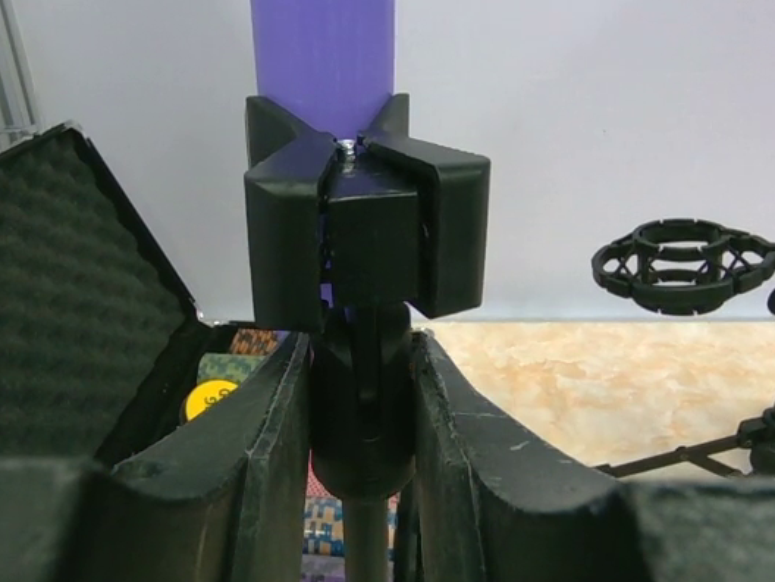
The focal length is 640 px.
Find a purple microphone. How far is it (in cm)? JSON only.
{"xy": [320, 6], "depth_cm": 11.8}
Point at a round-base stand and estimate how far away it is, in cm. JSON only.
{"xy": [369, 234], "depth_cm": 9.7}
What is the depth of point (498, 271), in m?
0.662
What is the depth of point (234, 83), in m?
0.582
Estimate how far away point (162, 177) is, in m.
0.629
